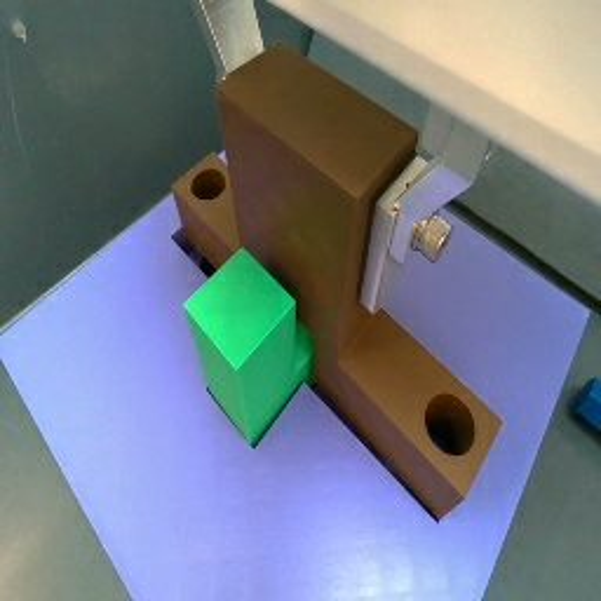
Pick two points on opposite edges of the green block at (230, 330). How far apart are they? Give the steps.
Real size ~ 6.0 cm
Edges: (194, 294), (292, 391)
Size in the image = sqrt((292 - 194)**2 + (391 - 294)**2) = 138 px
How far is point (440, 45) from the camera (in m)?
0.067
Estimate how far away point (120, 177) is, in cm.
28.5
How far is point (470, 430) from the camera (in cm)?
14.8
